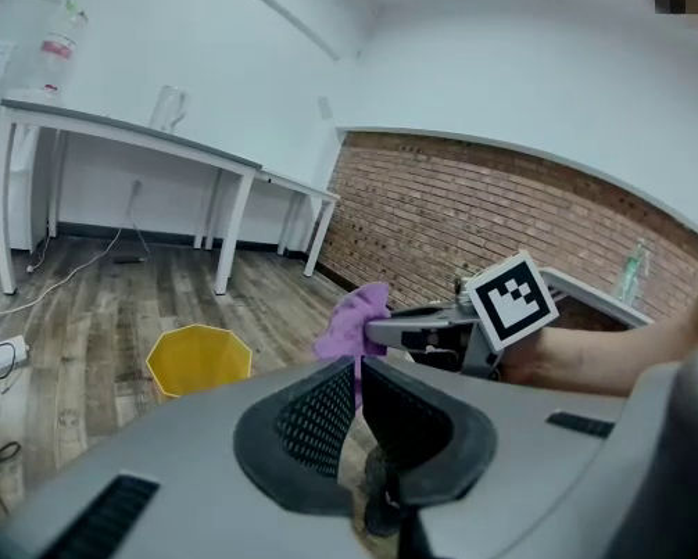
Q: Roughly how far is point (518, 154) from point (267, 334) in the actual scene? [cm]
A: roughly 184.2 cm
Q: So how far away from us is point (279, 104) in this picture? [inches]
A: Somewhere near 52.9 in.
